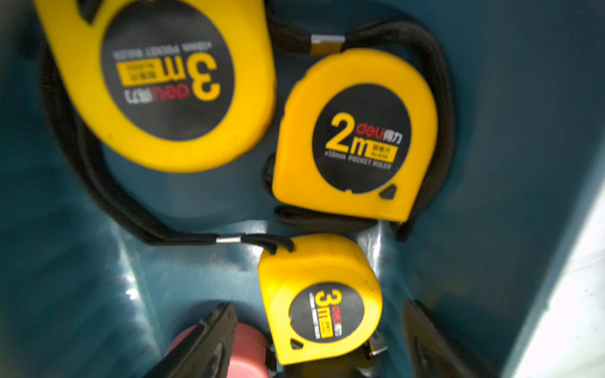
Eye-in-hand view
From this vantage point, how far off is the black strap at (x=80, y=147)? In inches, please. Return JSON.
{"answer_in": 3.1}
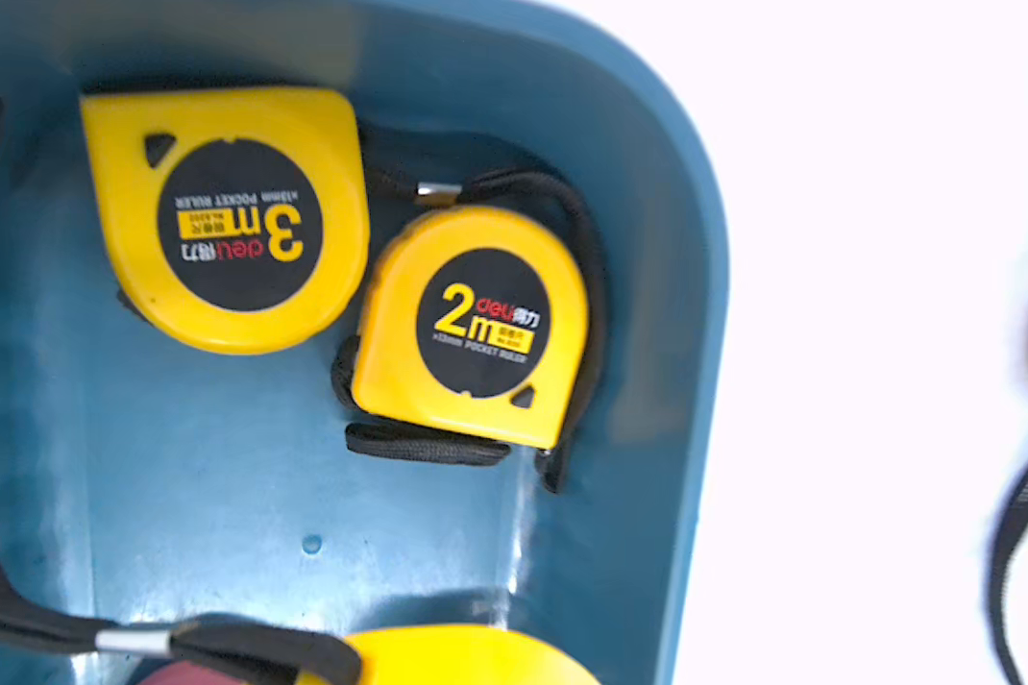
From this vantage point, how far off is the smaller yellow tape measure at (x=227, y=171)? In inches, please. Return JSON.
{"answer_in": 5.4}
